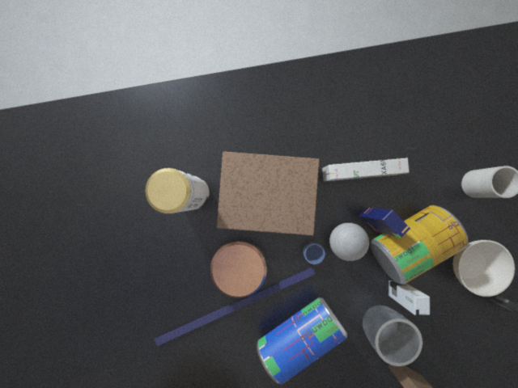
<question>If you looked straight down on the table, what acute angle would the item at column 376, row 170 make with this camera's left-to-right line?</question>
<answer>~5 deg.</answer>
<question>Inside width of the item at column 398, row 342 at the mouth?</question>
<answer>~2.3 inches.</answer>
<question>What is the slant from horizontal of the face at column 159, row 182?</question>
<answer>~0 deg.</answer>
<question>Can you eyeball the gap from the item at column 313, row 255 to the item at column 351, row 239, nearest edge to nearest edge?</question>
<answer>~0.4 inches.</answer>
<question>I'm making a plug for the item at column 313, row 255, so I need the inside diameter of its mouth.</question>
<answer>~1.1 inches.</answer>
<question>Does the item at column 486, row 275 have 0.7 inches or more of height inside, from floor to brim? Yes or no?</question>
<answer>Yes.</answer>
